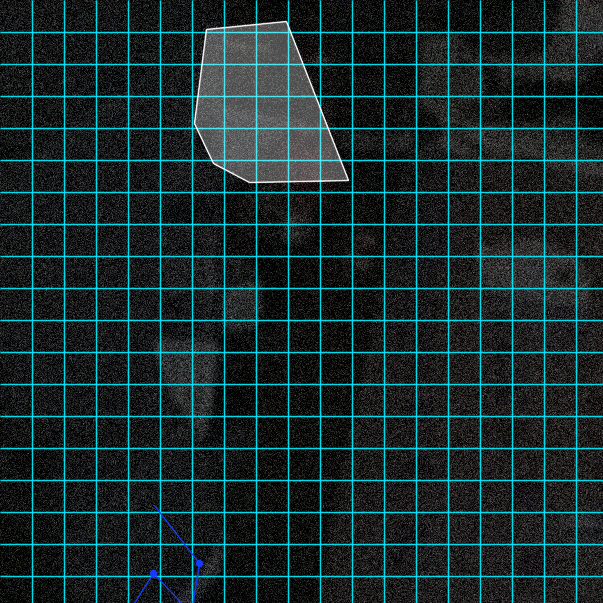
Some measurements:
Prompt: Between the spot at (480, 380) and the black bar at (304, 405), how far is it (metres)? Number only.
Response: 0.064

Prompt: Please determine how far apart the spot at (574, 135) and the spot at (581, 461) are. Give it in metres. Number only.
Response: 0.963

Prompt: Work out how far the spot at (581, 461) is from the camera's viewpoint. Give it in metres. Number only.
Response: 0.203

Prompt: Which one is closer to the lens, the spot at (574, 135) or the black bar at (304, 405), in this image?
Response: black bar at (304, 405)

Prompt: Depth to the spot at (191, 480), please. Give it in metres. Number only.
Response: 0.104

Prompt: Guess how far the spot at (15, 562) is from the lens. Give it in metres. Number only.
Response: 0.138

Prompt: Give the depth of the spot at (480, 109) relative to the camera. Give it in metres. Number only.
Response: 1.156

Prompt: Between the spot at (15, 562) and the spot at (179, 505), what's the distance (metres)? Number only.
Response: 0.047

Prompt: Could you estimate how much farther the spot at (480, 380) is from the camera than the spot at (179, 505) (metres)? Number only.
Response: 0.132

